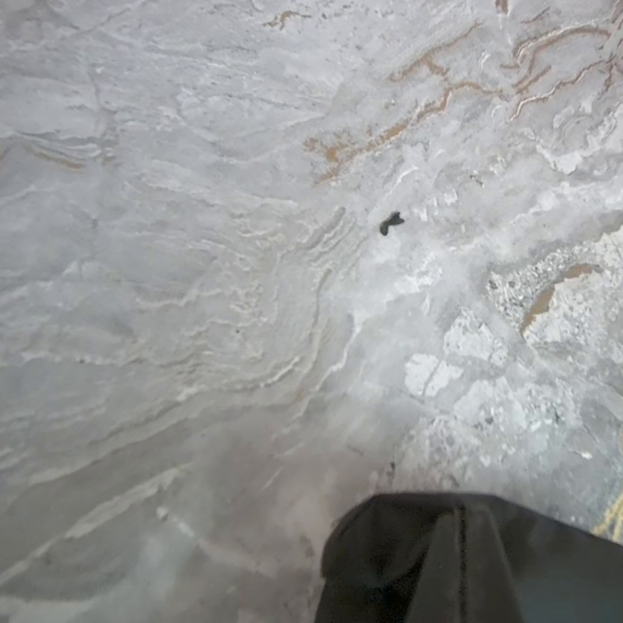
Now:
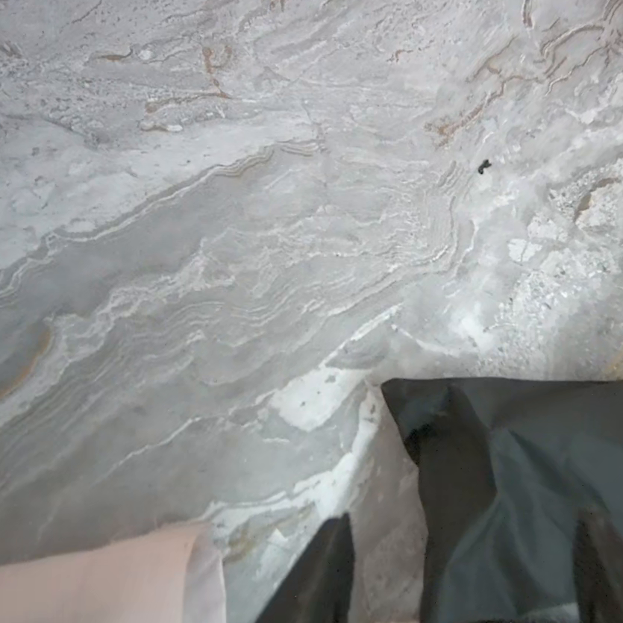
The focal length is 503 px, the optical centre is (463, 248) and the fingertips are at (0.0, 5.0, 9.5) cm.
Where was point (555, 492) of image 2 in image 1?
out of view
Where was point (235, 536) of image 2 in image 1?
out of view
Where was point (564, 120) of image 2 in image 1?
[532, 163]
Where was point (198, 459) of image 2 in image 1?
out of view
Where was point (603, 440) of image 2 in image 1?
out of view
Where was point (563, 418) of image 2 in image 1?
out of view
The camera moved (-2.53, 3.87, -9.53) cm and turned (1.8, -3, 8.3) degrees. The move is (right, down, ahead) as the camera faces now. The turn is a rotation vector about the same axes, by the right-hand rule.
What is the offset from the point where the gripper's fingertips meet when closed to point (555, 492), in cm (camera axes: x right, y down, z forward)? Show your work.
In image 1: out of view, so can't triangulate
Depth ≈ 16.4 cm
Right of the camera ≈ 3.0 cm
Down from the camera ≈ 7.4 cm
Offset = (right, down, depth) − fingertips = (3.0, 7.4, 16.4) − (0.0, 5.0, 9.5) = (3.0, 2.4, 6.9) cm
Between the fingers? no
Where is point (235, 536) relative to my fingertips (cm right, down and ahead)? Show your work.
In image 1: out of view, so can't triangulate
Depth ≈ 17.3 cm
Right of the camera ≈ -7.9 cm
Down from the camera ≈ 9.3 cm
Offset = (right, down, depth) − fingertips = (-7.9, 9.3, 17.3) − (0.0, 5.0, 9.5) = (-7.9, 4.3, 7.8) cm
Between the fingers? no
